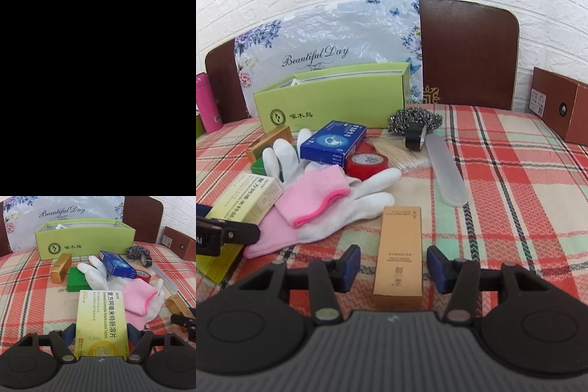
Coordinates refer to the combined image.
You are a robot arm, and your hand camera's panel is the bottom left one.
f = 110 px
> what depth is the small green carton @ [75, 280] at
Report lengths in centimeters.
Somewhere near 21.1 cm.
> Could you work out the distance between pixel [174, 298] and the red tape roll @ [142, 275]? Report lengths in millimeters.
About 87 mm, straight-line.
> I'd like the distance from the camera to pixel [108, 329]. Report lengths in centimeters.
Pixel [108, 329] sits about 12.7 cm away.
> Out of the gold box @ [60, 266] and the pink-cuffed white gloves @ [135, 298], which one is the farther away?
It's the gold box.
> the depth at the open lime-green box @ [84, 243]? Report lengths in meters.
0.282 m.
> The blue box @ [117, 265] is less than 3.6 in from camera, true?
Nope
